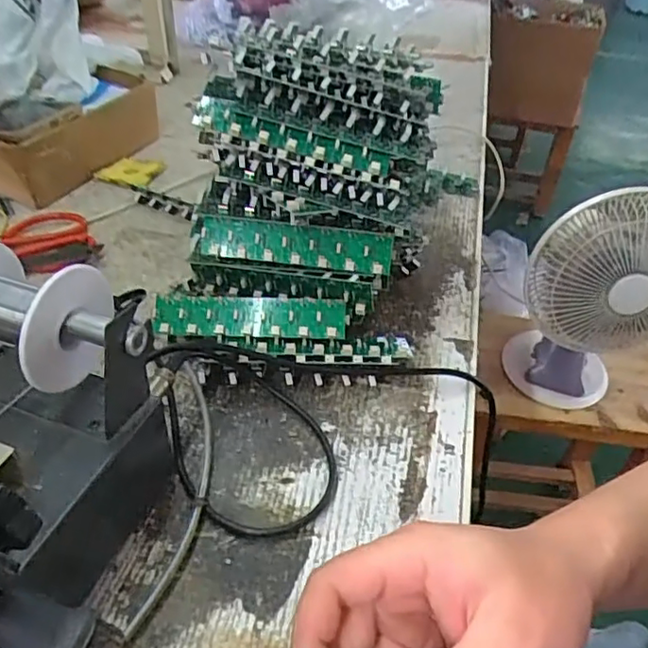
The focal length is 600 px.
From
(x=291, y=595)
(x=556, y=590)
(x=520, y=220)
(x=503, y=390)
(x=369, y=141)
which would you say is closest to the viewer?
(x=556, y=590)

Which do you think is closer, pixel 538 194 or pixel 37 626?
pixel 37 626

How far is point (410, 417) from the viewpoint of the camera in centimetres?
40.9

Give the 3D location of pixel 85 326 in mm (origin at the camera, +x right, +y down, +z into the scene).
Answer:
(-118, 1, 297)

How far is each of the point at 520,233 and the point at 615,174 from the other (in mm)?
614

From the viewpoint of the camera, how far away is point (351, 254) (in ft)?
1.41

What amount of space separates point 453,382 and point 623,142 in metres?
2.21

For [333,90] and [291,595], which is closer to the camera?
[291,595]

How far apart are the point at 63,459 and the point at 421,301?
307 millimetres

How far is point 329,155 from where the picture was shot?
0.41m

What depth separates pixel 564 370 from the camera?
33.56 inches

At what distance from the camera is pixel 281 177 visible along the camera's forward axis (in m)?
0.41

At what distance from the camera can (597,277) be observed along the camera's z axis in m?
0.68

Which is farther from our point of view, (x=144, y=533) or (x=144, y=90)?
(x=144, y=90)

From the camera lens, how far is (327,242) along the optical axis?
1.407 feet

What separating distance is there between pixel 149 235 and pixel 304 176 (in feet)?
0.68

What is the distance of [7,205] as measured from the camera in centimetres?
57.7

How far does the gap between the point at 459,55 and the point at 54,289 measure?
33.68 inches

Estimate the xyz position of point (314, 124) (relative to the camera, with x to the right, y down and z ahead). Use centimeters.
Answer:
(-0.7, -14.0, 41.9)

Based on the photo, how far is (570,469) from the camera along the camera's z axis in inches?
43.58

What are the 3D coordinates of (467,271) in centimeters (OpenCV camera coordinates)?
(12.7, -4.7, 53.3)

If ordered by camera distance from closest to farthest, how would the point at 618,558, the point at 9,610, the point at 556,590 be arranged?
the point at 9,610, the point at 556,590, the point at 618,558

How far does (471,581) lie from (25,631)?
0.16 meters
